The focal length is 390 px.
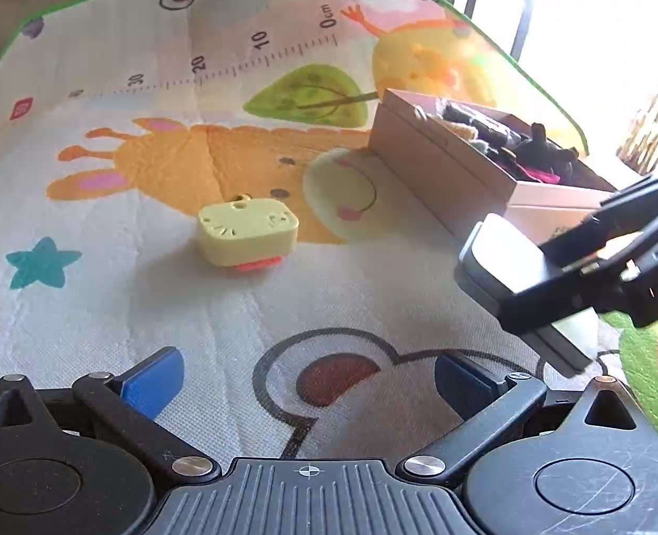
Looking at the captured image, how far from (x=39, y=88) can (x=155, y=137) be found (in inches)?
15.58

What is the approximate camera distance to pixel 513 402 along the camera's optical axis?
83 millimetres

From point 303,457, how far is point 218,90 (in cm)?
49.7

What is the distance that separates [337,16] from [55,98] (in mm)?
458

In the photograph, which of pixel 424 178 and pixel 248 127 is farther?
pixel 248 127

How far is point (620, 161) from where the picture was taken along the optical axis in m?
1.457

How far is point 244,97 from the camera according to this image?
493 millimetres

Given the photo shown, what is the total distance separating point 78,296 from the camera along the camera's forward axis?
0.564 feet

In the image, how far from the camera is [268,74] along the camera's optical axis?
50.5cm

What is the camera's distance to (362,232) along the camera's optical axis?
0.916 feet

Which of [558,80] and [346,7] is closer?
[346,7]

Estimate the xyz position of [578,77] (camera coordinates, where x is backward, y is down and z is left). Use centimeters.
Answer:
(-205.5, -125.7, -172.0)

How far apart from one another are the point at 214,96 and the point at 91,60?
0.260 metres

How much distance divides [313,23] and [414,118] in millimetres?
297

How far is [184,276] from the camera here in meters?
0.206

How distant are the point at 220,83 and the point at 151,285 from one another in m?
0.414

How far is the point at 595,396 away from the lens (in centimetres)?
7.8

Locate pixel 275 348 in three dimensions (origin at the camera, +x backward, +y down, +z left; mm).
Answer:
(-185, 39, 25)

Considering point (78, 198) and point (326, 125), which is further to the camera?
point (326, 125)

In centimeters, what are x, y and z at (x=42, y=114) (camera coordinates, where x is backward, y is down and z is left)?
(-38.3, -19.7, 36.8)

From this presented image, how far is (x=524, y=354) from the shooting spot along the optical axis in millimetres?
215

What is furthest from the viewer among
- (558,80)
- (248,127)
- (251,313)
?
(558,80)

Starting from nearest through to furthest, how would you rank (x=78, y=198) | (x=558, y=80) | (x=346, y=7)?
(x=78, y=198), (x=346, y=7), (x=558, y=80)
